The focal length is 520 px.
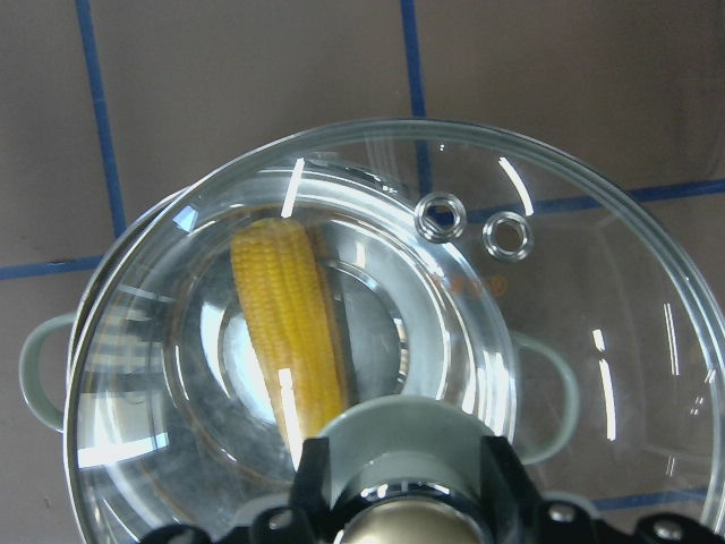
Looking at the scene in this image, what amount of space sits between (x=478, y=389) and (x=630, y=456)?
17.9 cm

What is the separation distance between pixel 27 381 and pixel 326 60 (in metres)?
0.29

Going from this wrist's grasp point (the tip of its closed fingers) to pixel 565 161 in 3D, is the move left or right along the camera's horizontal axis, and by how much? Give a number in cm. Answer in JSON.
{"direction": "right", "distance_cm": 6.1}

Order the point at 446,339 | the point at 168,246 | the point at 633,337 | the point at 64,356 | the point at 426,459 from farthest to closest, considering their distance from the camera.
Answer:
the point at 64,356, the point at 633,337, the point at 446,339, the point at 168,246, the point at 426,459

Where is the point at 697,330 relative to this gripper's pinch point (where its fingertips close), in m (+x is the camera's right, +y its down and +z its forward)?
(0.107, -0.038, 0.028)

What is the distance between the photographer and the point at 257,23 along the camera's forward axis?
1.281 feet

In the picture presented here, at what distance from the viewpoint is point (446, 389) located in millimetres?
304

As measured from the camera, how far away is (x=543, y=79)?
0.39 m

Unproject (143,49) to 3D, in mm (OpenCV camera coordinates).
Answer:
(-171, -166, 396)

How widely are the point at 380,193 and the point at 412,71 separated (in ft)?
0.57

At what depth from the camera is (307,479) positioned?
0.13 meters

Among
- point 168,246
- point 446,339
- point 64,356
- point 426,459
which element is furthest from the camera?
point 64,356

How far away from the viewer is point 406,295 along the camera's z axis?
1.013 feet

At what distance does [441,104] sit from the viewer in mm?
392

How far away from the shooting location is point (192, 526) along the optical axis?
0.11m

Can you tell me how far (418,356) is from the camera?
31.6cm

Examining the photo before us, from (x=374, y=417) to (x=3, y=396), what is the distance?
0.41 metres

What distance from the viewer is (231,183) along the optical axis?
217 mm

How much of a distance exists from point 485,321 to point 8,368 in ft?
1.28

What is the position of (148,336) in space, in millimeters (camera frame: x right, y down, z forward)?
(-105, 32, 250)

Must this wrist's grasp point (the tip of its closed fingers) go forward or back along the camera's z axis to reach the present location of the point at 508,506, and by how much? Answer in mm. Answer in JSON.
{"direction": "back", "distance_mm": 31}

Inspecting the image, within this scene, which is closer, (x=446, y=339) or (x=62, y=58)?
(x=446, y=339)

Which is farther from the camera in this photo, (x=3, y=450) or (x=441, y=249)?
(x=3, y=450)

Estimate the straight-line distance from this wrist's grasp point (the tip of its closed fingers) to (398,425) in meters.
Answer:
0.01

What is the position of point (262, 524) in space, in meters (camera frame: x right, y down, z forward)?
(-0.022, 0.053, 0.108)

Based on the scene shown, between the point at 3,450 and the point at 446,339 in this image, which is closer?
the point at 446,339

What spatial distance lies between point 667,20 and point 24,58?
1.585 ft
